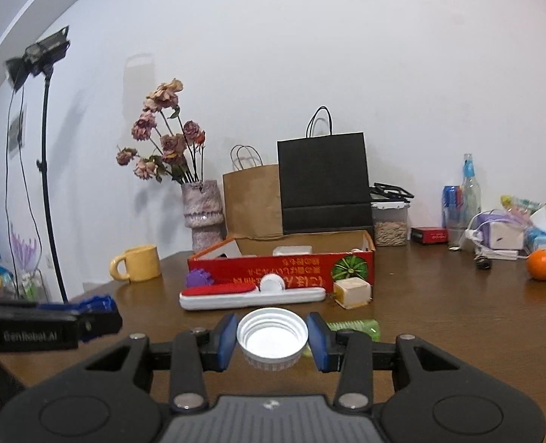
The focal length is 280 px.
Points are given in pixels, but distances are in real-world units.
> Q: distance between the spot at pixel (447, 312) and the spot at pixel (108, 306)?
40.2 cm
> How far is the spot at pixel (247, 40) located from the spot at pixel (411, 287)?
96.8 cm
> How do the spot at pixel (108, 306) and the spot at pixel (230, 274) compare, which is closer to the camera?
the spot at pixel (108, 306)
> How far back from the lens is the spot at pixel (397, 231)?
73.9 cm
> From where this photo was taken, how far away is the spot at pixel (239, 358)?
28.0 cm
